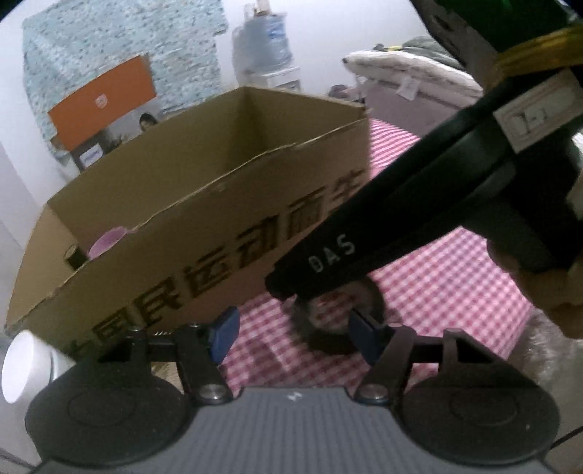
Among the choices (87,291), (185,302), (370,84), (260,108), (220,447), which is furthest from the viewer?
(370,84)

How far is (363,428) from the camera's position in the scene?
0.05 m

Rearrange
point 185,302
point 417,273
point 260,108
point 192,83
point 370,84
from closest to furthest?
1. point 185,302
2. point 417,273
3. point 260,108
4. point 370,84
5. point 192,83

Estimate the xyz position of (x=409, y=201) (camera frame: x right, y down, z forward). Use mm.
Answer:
(28, -11, 61)

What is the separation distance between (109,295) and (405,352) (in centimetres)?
16.2

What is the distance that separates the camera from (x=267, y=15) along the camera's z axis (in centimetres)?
118.1

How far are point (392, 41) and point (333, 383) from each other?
8.922 ft

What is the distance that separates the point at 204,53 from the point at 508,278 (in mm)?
1883

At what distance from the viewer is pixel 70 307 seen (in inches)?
4.88

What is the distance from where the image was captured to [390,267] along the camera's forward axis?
0.710 ft

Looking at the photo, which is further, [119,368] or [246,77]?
[246,77]

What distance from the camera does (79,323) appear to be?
0.13 metres

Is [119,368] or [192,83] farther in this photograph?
[192,83]

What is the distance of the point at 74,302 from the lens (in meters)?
0.12

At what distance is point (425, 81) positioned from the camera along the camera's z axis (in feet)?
1.62

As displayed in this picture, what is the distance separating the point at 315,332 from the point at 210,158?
10.74 inches

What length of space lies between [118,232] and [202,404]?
0.32 metres

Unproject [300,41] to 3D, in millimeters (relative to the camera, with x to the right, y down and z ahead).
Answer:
(50, -1487, 1552)

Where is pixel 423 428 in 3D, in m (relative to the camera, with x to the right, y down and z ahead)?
(0.028, 0.039, 0.044)

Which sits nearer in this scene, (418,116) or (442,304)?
(442,304)

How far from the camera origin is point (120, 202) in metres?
0.30

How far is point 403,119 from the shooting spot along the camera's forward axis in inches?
25.14

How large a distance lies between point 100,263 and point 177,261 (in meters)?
0.05
